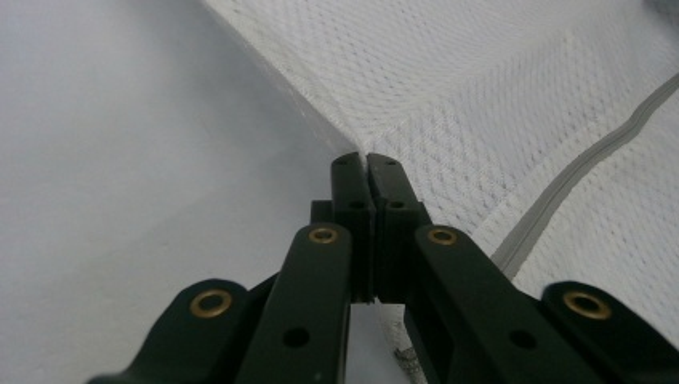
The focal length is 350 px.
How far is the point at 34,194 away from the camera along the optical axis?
0.387ft

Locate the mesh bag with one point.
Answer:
[481, 96]

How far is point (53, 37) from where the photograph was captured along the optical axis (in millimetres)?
143

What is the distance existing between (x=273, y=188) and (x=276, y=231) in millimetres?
19

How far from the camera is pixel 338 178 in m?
0.098

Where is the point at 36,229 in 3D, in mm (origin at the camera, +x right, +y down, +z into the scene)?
(-101, 13, 115)

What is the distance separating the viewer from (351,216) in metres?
0.084

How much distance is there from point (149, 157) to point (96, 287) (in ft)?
0.164

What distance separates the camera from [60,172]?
0.123m

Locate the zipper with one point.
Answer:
(577,175)

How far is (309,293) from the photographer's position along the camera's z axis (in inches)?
2.39

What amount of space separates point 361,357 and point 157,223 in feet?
0.282

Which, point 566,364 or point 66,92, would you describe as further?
point 66,92

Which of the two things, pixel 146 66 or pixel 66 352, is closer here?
pixel 66 352

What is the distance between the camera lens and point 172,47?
0.159m

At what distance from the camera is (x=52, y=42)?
0.142 m

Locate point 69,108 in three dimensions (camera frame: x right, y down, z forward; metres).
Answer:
(-0.104, -0.032, 0.133)

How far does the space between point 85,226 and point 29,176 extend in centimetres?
2.7

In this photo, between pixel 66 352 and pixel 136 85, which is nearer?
pixel 66 352
